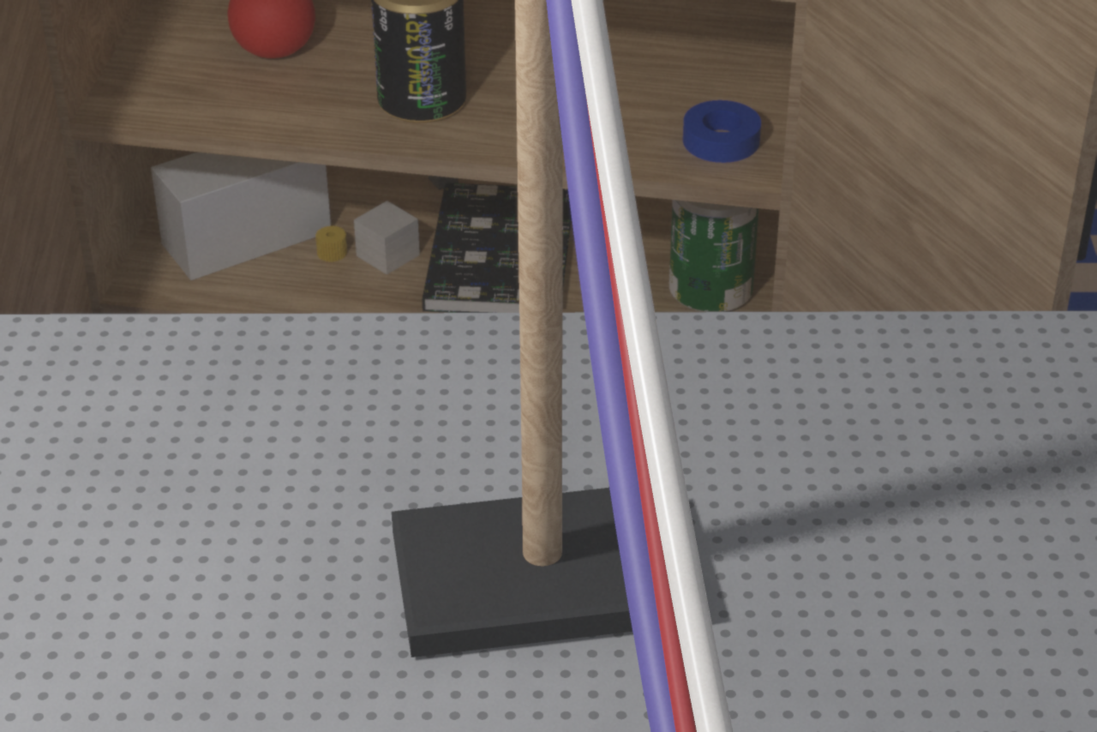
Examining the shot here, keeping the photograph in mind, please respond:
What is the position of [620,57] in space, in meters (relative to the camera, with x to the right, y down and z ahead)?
(0.062, -0.264, 1.882)

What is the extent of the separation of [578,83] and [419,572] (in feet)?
0.87

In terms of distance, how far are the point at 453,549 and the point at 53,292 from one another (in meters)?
1.02

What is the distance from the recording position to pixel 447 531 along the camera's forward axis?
82.3cm

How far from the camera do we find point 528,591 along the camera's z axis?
799 millimetres

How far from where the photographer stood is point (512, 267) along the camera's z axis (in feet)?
6.36

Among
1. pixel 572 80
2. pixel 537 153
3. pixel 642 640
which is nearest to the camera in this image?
pixel 642 640

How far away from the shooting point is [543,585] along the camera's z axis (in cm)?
80.2

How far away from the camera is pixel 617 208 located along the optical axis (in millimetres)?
548

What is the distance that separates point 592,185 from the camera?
1.952 ft

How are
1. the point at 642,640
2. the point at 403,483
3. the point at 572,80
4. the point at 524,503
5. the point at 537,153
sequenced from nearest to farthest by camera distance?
the point at 642,640 → the point at 572,80 → the point at 537,153 → the point at 524,503 → the point at 403,483

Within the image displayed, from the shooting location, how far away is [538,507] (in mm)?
791

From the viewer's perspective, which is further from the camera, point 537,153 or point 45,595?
point 45,595

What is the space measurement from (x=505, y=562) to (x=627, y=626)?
2.02 inches

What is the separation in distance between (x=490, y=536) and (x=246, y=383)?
150 millimetres

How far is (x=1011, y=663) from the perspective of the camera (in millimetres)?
792

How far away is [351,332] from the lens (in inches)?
36.99

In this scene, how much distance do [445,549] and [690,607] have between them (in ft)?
1.05

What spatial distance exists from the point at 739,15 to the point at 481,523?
1.18m

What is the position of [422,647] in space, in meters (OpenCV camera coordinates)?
(-0.045, 0.101, 0.790)

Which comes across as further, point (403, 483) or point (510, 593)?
point (403, 483)

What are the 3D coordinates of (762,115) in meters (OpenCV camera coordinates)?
(0.176, -0.207, 1.813)

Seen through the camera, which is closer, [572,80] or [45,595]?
[572,80]
